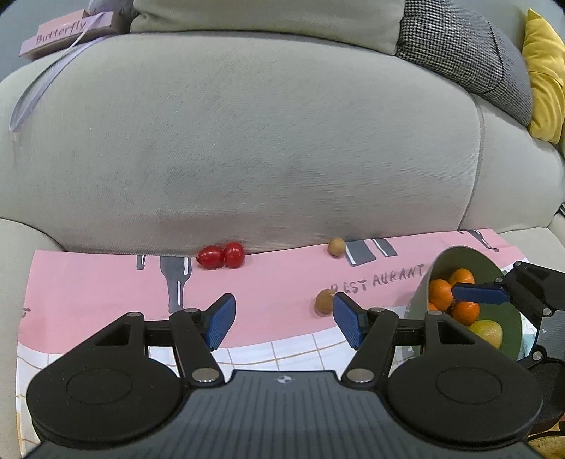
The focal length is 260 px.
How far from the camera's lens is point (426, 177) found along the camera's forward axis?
0.361m

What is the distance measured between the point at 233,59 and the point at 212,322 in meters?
0.270

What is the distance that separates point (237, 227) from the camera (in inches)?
12.73

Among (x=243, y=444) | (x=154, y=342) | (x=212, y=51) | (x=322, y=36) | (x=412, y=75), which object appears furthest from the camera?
(x=412, y=75)

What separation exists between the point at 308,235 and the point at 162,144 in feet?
0.718

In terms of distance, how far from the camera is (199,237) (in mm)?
317

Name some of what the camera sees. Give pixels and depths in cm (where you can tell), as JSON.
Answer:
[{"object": "yellow-green fruit", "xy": [489, 331], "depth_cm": 23.4}, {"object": "grey sofa backrest", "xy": [265, 148], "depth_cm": 28.7}, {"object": "green bowl", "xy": [510, 326]}]

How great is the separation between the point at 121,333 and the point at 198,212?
236 mm

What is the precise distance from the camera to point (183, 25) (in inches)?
8.97

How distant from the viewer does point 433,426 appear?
0.037m

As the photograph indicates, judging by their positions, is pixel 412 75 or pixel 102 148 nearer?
pixel 102 148

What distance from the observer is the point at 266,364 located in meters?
0.236

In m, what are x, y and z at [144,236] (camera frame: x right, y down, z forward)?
(-0.172, 0.004, 0.298)

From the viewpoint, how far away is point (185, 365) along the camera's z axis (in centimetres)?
6.3

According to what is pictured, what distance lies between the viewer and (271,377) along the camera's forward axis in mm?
60

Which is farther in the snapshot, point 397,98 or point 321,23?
point 397,98

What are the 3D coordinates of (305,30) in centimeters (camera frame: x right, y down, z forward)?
(2.9, -25.7, 26.1)

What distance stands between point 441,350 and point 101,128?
1.106 ft
